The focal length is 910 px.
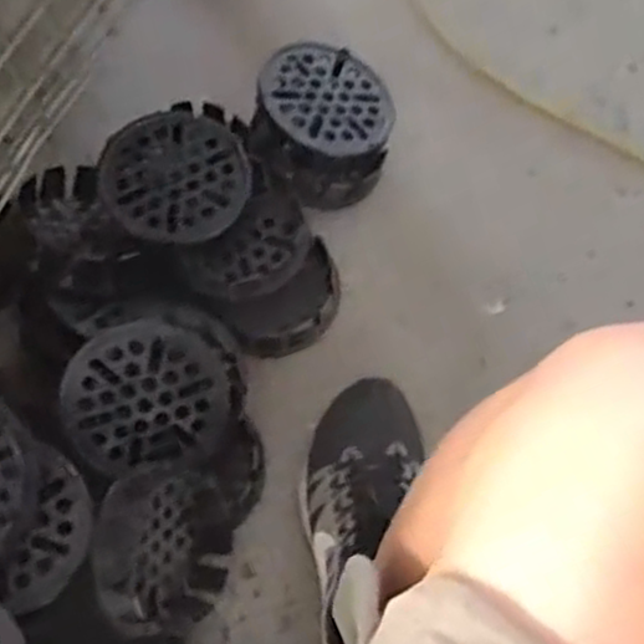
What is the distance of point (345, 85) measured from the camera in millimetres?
898

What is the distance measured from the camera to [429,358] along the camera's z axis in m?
0.844

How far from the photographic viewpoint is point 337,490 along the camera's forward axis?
2.486 feet

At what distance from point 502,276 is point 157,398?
0.350 m

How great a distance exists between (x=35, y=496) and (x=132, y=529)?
2.99 inches

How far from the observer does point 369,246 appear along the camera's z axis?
2.894ft

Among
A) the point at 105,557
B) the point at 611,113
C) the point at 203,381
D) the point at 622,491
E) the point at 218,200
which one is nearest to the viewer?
the point at 622,491

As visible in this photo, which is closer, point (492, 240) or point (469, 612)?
point (469, 612)

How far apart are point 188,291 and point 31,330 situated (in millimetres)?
141

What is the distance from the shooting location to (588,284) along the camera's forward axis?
89.5cm

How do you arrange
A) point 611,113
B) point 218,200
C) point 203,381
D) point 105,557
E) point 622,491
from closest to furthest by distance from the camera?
point 622,491, point 105,557, point 203,381, point 218,200, point 611,113

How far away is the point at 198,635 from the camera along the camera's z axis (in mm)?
770

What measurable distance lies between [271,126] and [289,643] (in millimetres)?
481

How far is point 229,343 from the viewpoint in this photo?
0.779m

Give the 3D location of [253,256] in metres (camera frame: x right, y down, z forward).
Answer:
(-0.064, -0.060, 0.857)

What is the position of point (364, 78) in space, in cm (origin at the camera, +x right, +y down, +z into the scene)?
(4.2, -23.5, 90.3)

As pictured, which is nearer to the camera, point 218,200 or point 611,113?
point 218,200

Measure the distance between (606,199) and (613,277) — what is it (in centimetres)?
8.3

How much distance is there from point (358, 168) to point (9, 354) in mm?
375

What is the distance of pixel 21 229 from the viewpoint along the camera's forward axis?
800mm

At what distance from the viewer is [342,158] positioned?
890mm

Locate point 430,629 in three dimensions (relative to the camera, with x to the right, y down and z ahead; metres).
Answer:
(0.041, 0.117, 0.339)

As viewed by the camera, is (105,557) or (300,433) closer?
(105,557)
